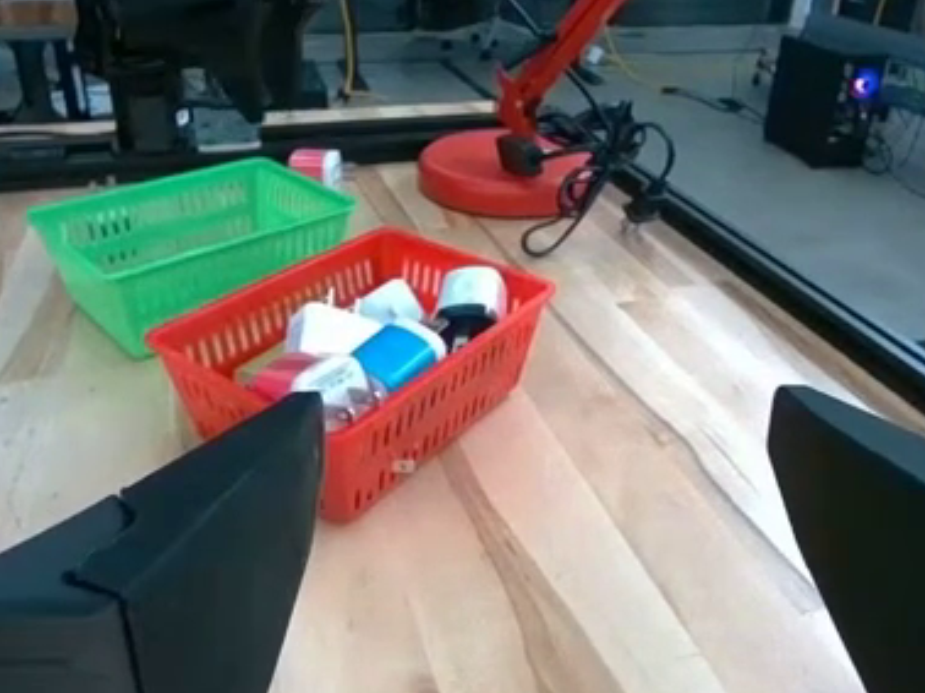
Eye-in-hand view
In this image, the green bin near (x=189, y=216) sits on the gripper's left.
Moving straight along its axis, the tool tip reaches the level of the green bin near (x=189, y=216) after 39.0 cm.
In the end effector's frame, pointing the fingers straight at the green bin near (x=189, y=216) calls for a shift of 20.4 cm left and 6.9 cm down.
